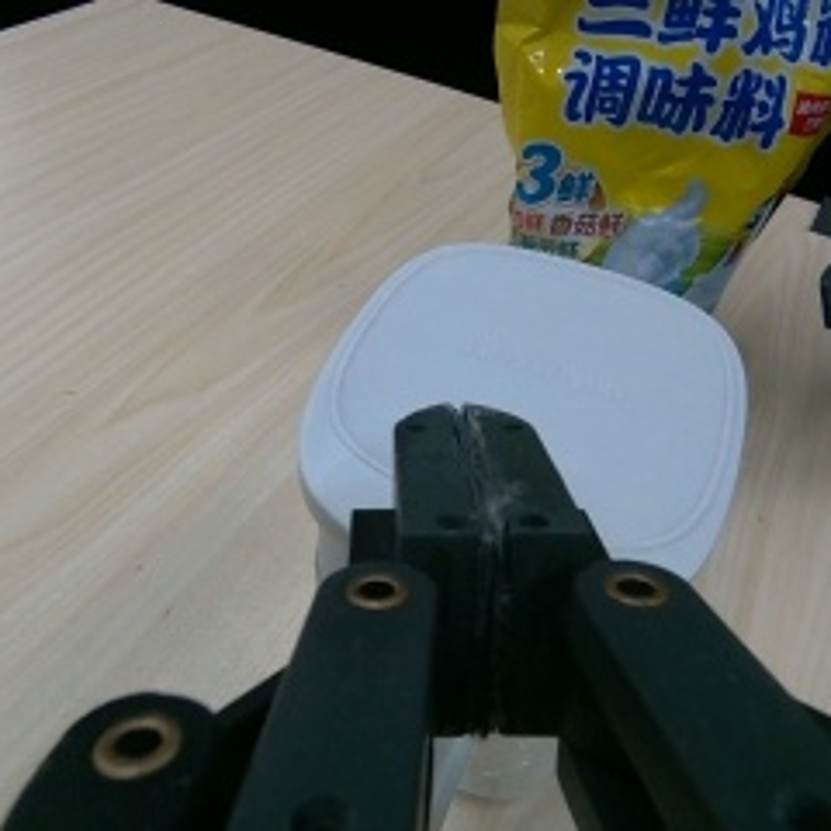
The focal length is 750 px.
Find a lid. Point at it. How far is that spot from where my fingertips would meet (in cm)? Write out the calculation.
Where the fingertips would meet: pixel (462, 465), depth ≈ 11.4 cm
Lid: pixel (503, 327), depth ≈ 14.4 cm
Ahead = object depth - fingertip depth = 14.4 - 11.4 = 3.0 cm
Right of the fingertips ≈ 1.0 cm
Down from the fingertips ≈ -2.4 cm
Straight-line distance = √(ahead² + right² + down²) = √(3.0² + 1.0² + (-2.4)²) = 4.0 cm
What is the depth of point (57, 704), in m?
0.202
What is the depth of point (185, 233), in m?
0.365
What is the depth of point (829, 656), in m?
0.234
